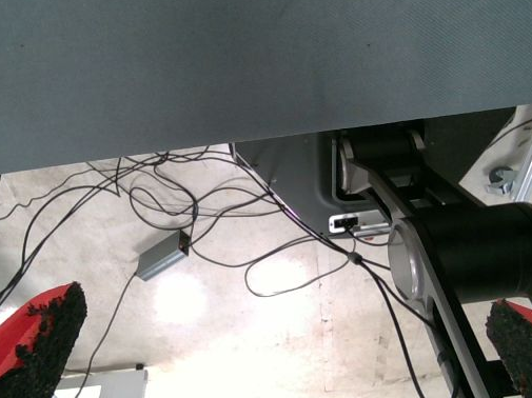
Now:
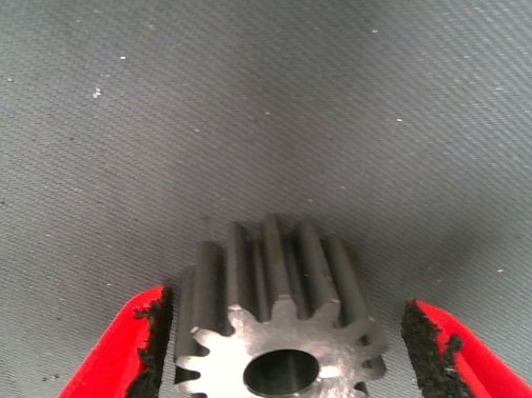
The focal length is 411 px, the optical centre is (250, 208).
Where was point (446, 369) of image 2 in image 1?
on the gripper
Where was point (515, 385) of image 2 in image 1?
on the gripper
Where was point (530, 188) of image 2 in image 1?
out of view
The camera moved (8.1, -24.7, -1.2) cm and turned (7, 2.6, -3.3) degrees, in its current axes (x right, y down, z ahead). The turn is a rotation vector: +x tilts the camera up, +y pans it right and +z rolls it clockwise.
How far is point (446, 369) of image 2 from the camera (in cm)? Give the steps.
In image 1: it moves with the camera, so can't triangulate
Estimated depth: about 7.5 cm
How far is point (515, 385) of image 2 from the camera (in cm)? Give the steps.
In image 1: it moves with the camera, so can't triangulate
Estimated depth: about 6.5 cm
